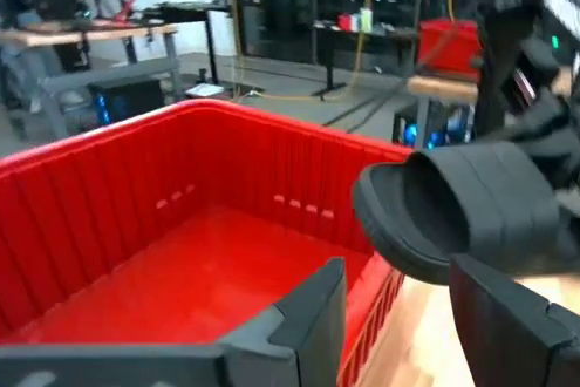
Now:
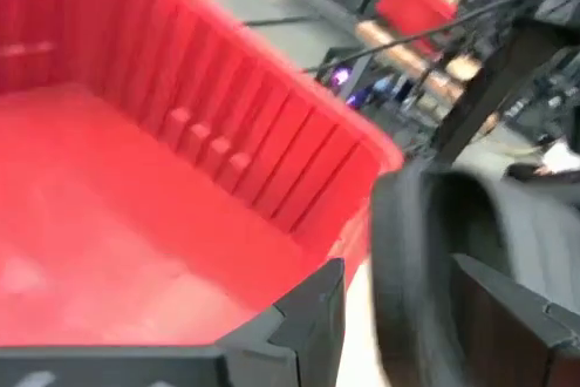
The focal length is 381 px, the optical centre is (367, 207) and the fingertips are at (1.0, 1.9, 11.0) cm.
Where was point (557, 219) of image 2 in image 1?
[489, 152]
